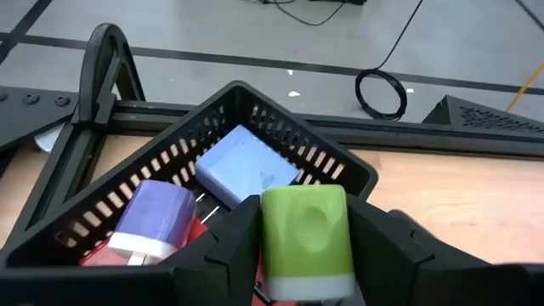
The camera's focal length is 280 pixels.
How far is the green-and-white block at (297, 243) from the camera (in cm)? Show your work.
Real span ≈ 2.7 cm
Edge pixels: (262, 245), (350, 241)
Span in the image = √((350 - 262)² + (245 - 241)²) = 88 px
Depth = focal length · real span / span in the image = 280 · 2.7 / 88 = 8.6 cm
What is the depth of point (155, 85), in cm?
137.1
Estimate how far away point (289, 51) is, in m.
1.649
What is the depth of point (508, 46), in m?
2.030
